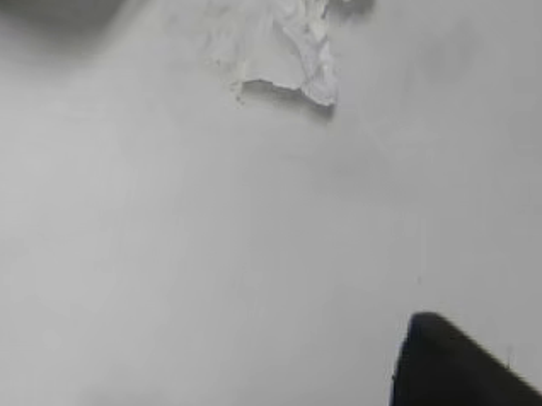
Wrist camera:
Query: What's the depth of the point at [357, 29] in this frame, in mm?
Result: 396
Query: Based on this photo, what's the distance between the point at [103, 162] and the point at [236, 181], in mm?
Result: 61
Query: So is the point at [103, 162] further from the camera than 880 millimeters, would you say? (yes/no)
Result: no
